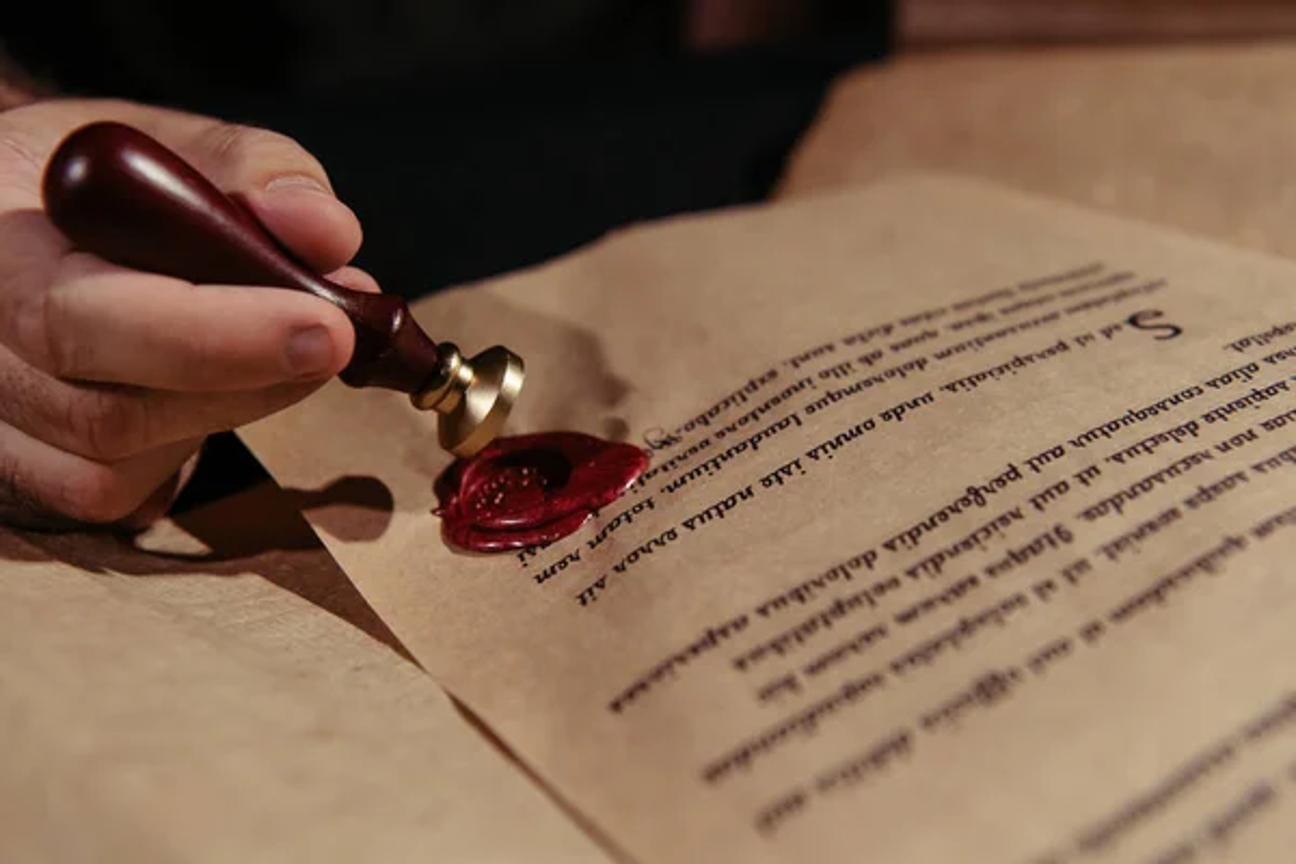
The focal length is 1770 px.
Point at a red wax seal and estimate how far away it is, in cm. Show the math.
Position in the image: (532, 489)
Opposite edges: (439, 515), (646, 454)
Size in pixels = sqrt((646 - 439)^2 + (515 - 454)^2) = 216 px
True size: about 4.1 cm
Distance = focal length * true size / size in pixels = 1770 * 4.1 / 216 = 33.6 cm
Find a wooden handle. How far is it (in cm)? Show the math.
Position in the image: (210, 240)
Opposite edges: (55, 154), (435, 366)
Size in pixels = sqrt((435 - 55)^2 + (366 - 154)^2) = 435 px
True size: about 7.1 cm
Distance = focal length * true size / size in pixels = 1770 * 7.1 / 435 = 28.9 cm
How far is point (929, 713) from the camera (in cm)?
27.0
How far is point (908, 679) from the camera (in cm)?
27.5
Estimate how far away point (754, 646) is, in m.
0.286
